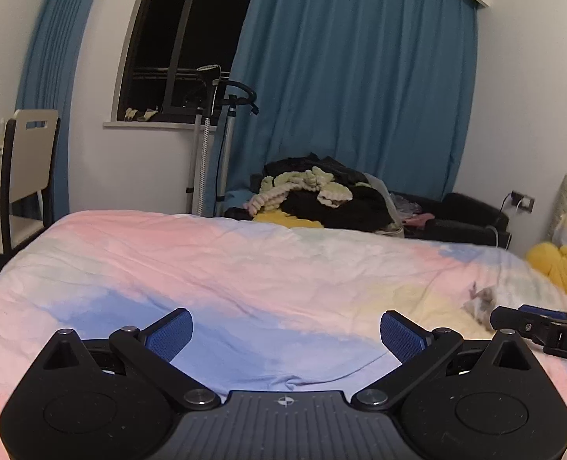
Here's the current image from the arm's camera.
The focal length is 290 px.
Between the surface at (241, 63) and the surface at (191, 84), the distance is 0.39 metres.
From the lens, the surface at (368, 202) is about 1.38 metres away.
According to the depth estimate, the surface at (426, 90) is 1.66 metres from the camera.
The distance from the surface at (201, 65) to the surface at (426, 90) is 1.46 metres.
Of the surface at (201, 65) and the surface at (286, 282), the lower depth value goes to the surface at (286, 282).
